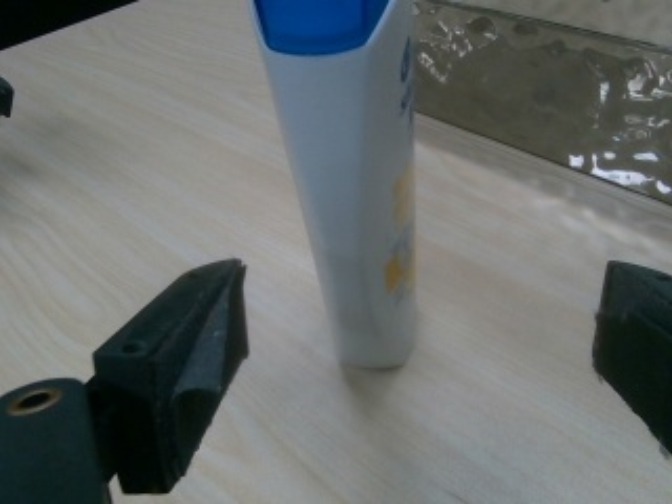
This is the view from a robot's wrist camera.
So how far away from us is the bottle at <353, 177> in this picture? 104 mm
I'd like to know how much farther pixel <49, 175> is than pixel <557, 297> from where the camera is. 121 mm
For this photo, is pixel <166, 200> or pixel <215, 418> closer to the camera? Pixel <215, 418>
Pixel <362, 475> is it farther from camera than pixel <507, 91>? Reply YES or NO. NO
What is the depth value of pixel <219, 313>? 87 mm
